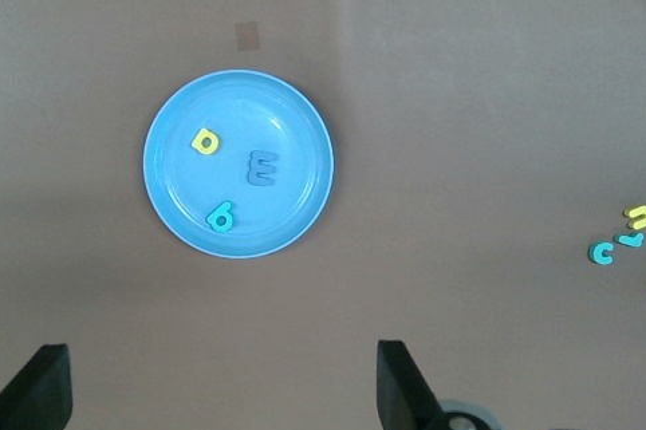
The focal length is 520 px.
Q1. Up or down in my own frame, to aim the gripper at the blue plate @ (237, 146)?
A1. Up.

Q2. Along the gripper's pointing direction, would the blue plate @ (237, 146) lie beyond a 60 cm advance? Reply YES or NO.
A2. NO.

